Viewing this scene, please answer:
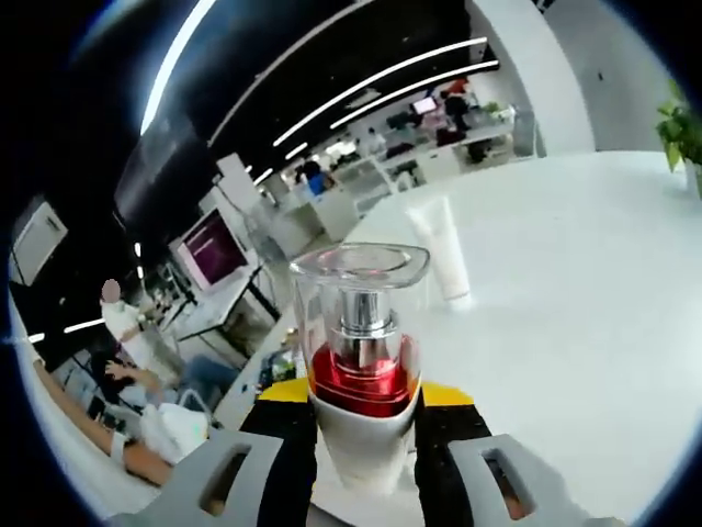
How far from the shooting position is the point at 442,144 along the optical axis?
2036 mm

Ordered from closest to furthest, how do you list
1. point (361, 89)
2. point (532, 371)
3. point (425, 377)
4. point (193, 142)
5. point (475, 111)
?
point (532, 371) < point (425, 377) < point (193, 142) < point (475, 111) < point (361, 89)

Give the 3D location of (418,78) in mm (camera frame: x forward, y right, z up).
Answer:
(2987, 948, 3501)

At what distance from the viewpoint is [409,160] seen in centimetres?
219.4

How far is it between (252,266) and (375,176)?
4.954 ft

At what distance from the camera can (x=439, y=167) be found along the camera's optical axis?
205.5 cm

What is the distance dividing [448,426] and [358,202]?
2.162 m

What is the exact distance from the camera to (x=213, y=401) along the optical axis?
1039 mm

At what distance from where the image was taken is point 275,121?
3.363 meters

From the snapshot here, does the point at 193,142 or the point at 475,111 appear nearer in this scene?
the point at 193,142

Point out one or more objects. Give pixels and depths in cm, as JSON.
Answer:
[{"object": "held bottle", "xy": [366, 384], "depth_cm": 7.3}]

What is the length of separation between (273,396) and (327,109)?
4659 mm

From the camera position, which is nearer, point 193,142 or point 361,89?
point 193,142

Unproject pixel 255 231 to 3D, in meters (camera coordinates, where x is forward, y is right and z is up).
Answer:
(3.948, -2.063, 0.800)

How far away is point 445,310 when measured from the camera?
37.4cm

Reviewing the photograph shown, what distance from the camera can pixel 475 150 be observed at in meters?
2.168

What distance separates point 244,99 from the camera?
227.4 cm

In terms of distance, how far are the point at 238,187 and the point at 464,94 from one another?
14.479ft
